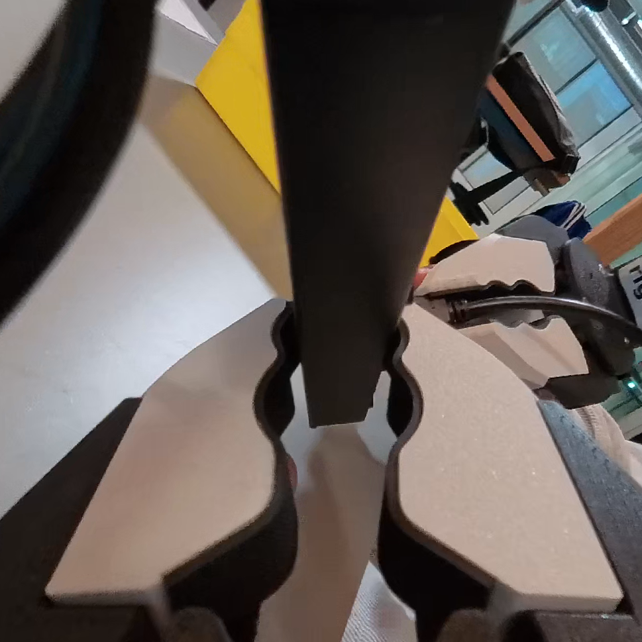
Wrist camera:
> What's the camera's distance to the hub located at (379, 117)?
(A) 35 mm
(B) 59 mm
B
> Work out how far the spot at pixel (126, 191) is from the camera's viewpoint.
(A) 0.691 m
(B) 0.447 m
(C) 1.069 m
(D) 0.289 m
D
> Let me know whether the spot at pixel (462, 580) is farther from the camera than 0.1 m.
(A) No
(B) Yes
A
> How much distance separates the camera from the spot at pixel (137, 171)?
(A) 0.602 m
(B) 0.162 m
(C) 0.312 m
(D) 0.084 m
C
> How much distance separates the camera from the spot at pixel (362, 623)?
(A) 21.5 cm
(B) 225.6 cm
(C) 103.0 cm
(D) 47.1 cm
A
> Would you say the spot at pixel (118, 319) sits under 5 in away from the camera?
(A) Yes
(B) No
B
